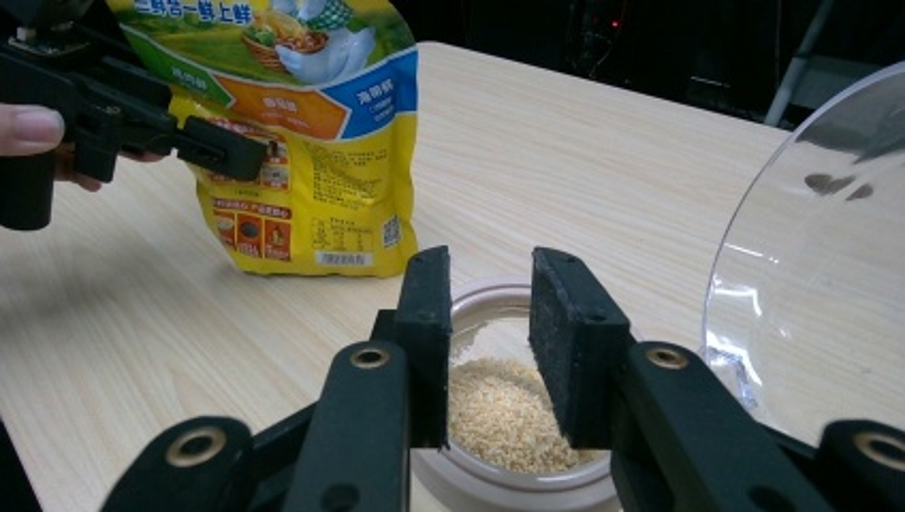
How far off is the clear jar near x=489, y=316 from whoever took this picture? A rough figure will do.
approximately 6 inches
